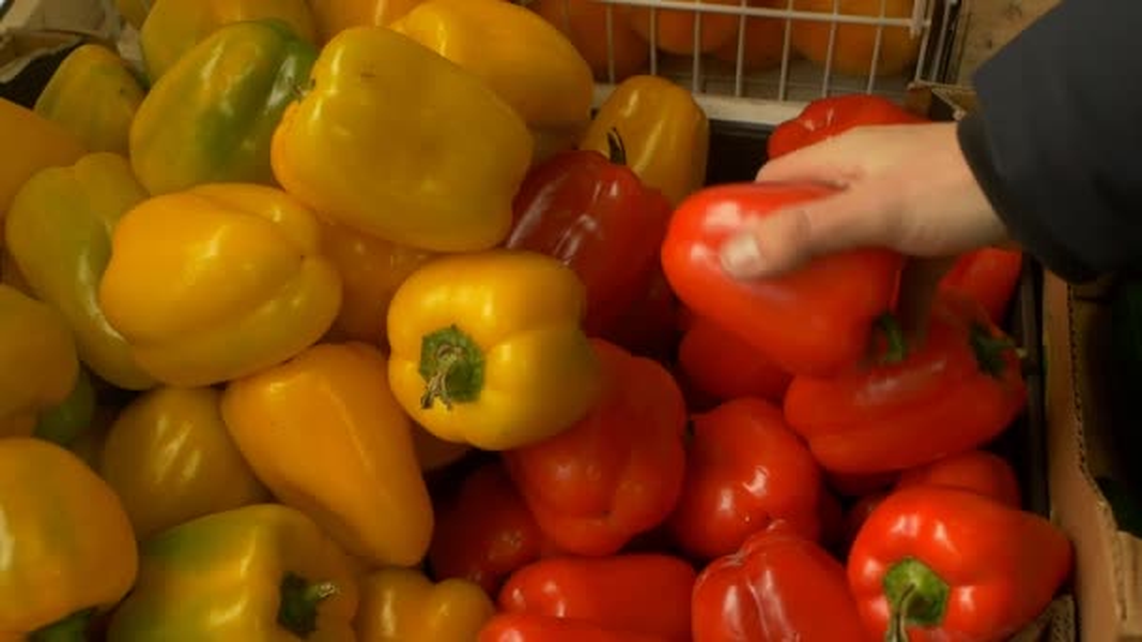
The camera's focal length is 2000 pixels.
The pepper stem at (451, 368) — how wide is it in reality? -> 0.025 meters
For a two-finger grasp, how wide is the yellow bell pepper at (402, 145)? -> 0.094 meters
